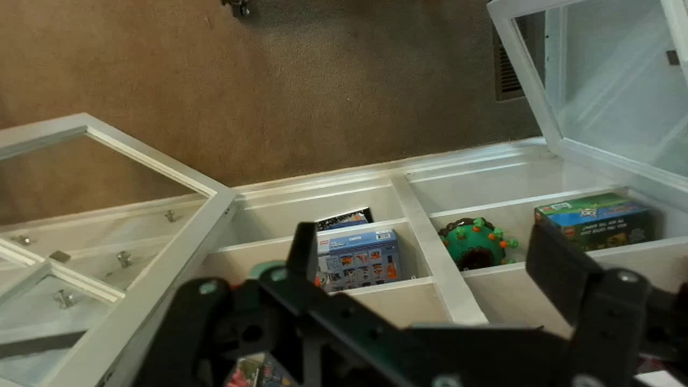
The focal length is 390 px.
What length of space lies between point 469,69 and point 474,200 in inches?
15.81

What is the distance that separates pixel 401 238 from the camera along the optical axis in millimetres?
951

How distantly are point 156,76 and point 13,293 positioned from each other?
0.801 metres

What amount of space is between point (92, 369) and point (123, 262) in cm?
37.9

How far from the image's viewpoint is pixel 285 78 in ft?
3.920

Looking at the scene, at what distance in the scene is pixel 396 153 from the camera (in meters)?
1.290

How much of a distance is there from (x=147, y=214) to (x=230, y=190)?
0.855 ft

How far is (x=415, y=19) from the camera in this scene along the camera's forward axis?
114.1 centimetres

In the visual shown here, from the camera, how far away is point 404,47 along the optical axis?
1170mm

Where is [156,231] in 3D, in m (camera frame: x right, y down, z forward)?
(-0.515, 0.098, 1.065)

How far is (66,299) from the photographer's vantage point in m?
0.685

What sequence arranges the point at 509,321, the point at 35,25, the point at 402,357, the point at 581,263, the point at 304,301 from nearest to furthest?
the point at 402,357, the point at 304,301, the point at 581,263, the point at 509,321, the point at 35,25

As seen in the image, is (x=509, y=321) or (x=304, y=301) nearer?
(x=304, y=301)

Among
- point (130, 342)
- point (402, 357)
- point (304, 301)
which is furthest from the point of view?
point (130, 342)

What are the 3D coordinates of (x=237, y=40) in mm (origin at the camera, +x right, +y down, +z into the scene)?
(-318, -451, 1151)

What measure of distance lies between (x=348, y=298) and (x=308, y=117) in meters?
1.180

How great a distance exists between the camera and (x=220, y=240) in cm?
109.7

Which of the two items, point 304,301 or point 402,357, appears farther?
point 304,301

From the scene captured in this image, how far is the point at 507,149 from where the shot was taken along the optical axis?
1.260 metres

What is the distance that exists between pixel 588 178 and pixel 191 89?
117.0 cm

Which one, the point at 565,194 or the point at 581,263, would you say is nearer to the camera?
the point at 581,263

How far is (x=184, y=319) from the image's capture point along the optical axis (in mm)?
94

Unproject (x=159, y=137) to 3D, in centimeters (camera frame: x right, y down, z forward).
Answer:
(-59.2, -18.3, 124.9)
